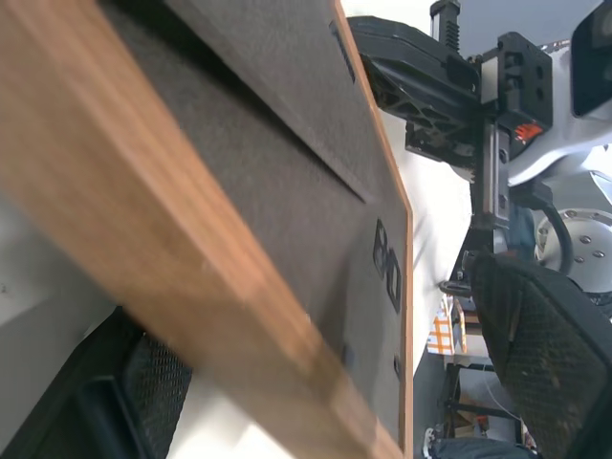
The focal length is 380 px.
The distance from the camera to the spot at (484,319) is 89 mm.
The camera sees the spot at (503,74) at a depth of 147 mm.
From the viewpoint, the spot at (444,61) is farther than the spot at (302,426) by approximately 73 mm.
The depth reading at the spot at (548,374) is 65 mm.
